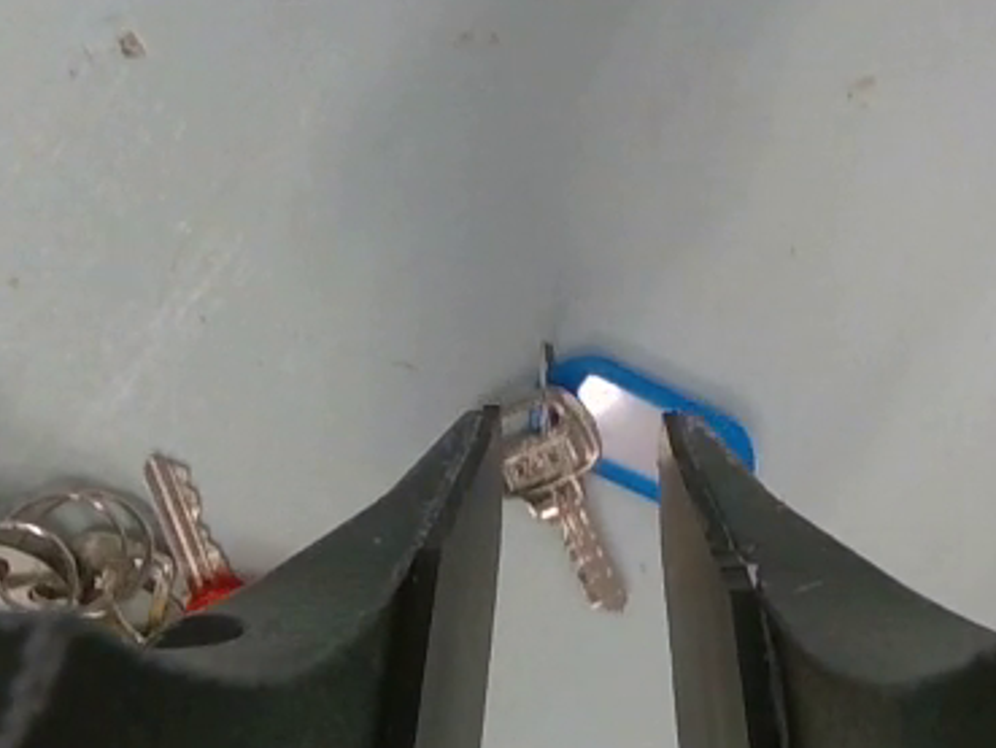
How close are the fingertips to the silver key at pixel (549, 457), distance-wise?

63 mm

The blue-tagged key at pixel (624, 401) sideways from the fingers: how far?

right 9 mm

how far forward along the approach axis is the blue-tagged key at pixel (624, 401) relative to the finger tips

39 mm

